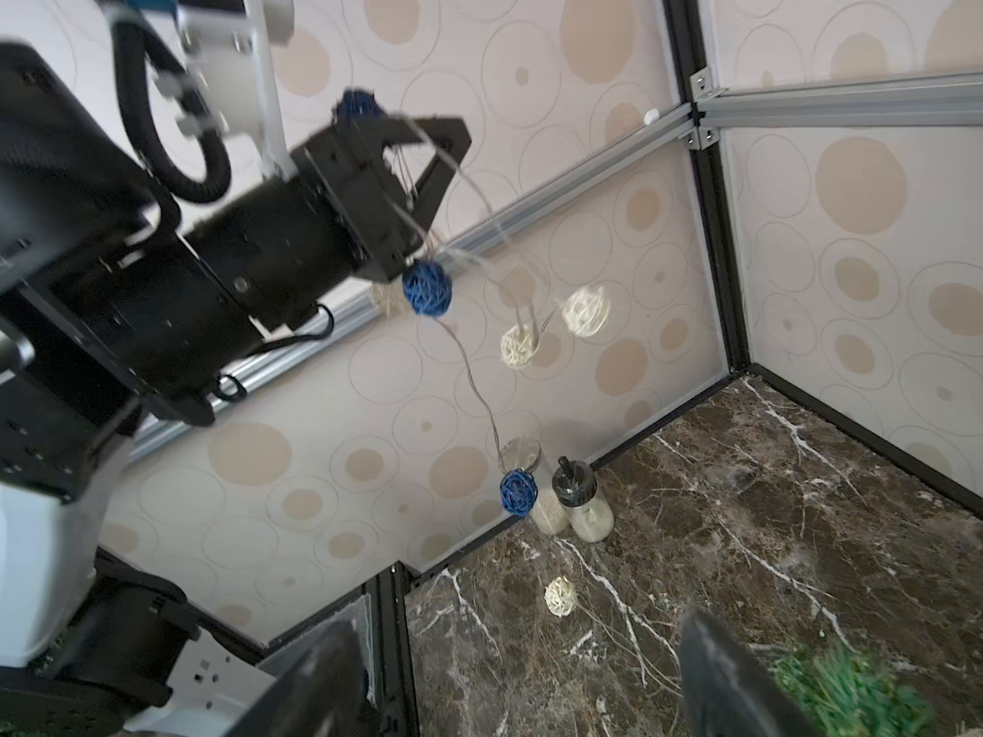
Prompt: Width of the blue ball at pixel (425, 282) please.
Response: 0.9in

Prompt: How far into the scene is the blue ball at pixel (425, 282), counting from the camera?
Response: 8.7in

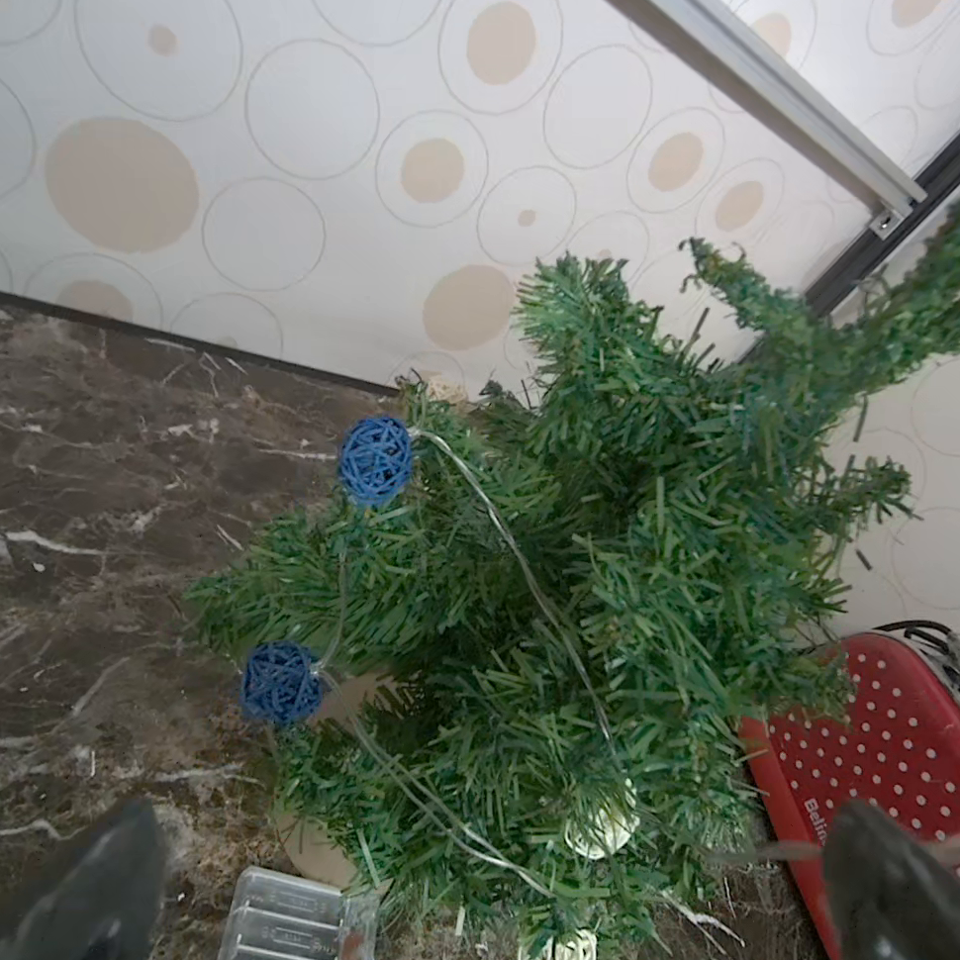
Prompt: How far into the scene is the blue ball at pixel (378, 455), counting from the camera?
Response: 8.5in

